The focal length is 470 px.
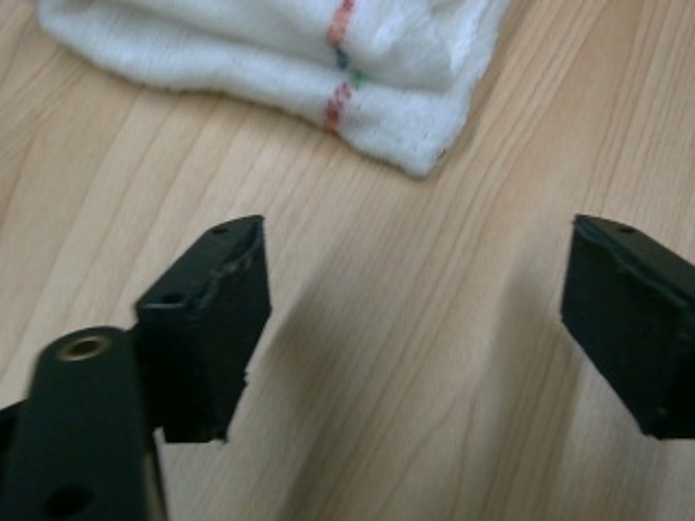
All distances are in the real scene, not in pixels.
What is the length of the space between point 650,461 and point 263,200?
0.107 meters

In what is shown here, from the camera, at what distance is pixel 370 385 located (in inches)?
4.13

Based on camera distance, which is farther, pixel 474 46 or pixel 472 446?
pixel 474 46

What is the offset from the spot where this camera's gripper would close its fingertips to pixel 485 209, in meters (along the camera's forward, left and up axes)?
(0.011, -0.021, 0.008)

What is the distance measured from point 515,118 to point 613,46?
0.135 feet

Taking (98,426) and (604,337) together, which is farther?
(604,337)

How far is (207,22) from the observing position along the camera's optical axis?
126mm

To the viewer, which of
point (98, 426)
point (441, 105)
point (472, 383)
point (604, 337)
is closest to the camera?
point (98, 426)

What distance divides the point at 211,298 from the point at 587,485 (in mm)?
83

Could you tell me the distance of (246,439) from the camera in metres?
0.104

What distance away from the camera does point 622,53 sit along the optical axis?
0.132 metres

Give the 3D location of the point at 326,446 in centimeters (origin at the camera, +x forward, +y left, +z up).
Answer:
(10.1, 0.4, -4.0)

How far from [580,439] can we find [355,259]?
0.212 feet

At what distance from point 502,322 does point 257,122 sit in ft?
0.279

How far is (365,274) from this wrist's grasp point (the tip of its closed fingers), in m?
0.014

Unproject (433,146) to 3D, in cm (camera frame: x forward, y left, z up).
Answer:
(12.1, -2.2, 3.0)

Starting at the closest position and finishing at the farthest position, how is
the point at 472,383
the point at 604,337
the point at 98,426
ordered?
the point at 98,426
the point at 604,337
the point at 472,383

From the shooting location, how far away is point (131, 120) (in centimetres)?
13.8

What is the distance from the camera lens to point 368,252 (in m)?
0.116

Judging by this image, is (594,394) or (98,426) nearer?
(98,426)

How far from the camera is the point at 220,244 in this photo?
0.283ft

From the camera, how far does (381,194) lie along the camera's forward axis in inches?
4.81

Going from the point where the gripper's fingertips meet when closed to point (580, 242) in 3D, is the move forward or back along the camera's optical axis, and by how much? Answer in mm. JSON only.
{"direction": "back", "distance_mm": 22}

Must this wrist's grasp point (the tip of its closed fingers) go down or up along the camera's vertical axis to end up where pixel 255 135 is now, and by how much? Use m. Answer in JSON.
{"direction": "up", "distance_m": 0.030}

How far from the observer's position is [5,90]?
147 millimetres

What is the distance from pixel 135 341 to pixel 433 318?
0.063 m

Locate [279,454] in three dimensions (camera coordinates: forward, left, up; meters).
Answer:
(0.102, 0.014, -0.041)
